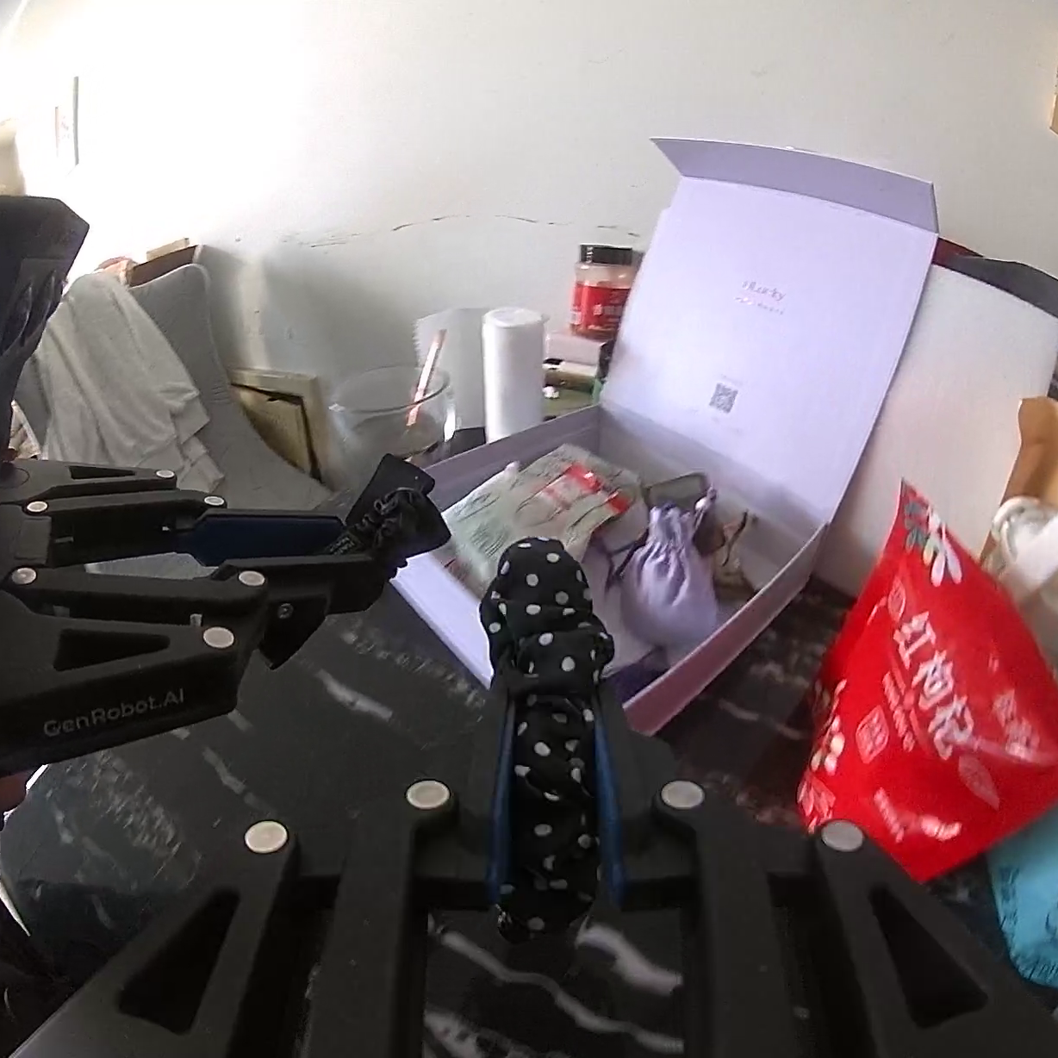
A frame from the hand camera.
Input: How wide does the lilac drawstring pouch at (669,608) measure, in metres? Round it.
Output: To grasp the lilac drawstring pouch at (669,608), the gripper must open about 0.05 metres.
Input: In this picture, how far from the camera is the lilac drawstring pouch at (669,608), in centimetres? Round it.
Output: The lilac drawstring pouch at (669,608) has a depth from the camera of 29 centimetres.
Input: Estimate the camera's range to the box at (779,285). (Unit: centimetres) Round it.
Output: The depth of the box at (779,285) is 33 centimetres.
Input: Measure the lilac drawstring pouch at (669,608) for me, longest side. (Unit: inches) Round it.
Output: The true length of the lilac drawstring pouch at (669,608), not its pixel size, is 3 inches.
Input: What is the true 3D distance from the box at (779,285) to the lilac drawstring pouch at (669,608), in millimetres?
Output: The 3D distance between the box at (779,285) and the lilac drawstring pouch at (669,608) comes to 250 millimetres.
